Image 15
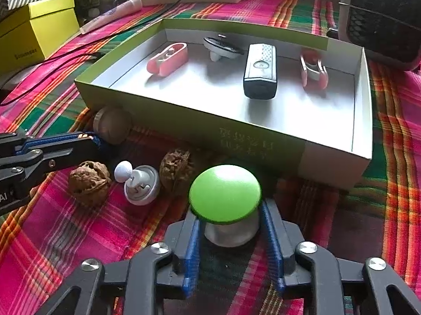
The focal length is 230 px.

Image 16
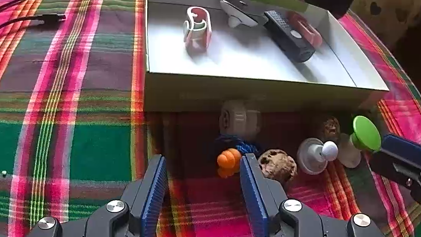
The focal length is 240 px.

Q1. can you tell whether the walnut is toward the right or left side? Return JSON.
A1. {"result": "right"}

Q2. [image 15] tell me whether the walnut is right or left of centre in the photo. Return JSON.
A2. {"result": "left"}

